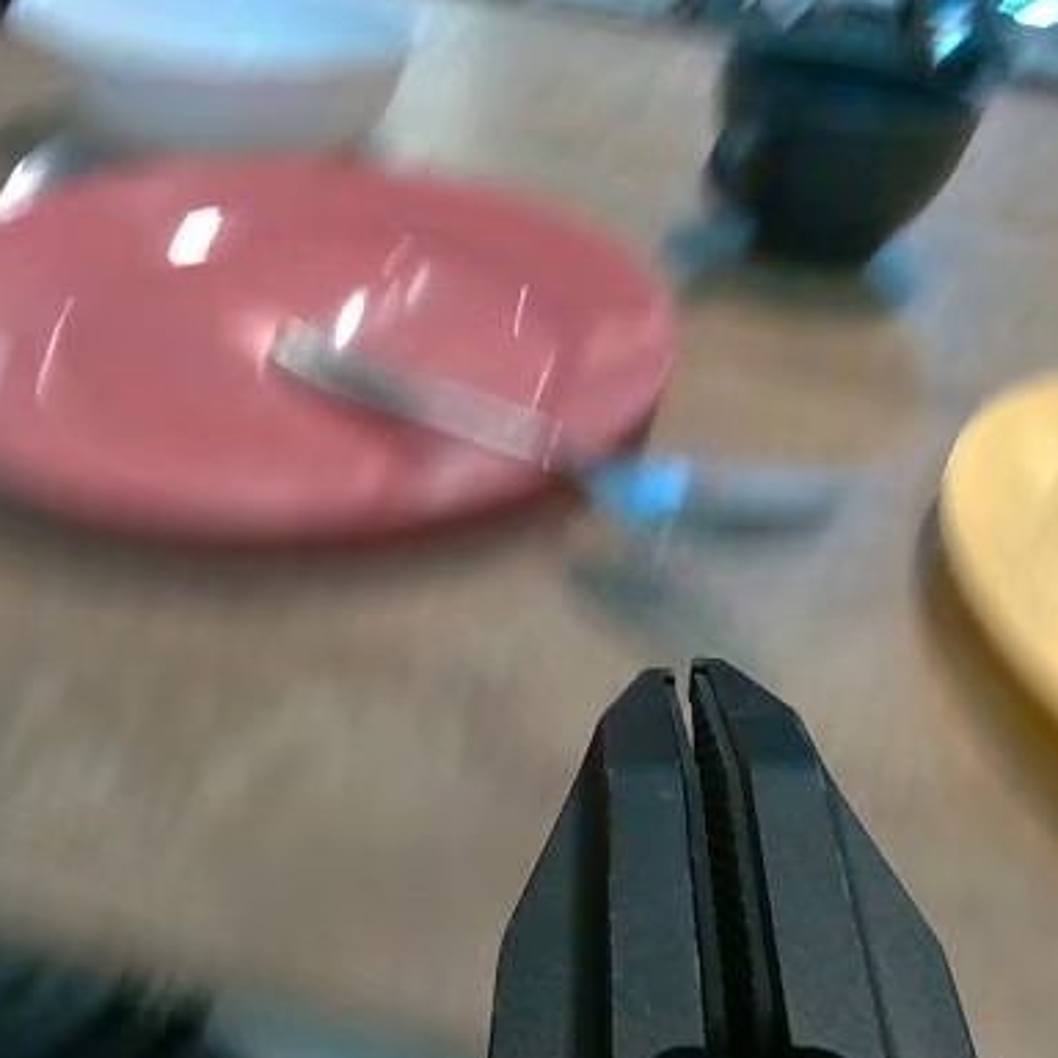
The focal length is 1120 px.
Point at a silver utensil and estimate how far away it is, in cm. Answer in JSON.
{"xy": [646, 489], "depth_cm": 24.6}
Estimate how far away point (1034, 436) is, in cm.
26.7
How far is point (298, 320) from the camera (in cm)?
30.6
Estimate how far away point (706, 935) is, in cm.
7.3
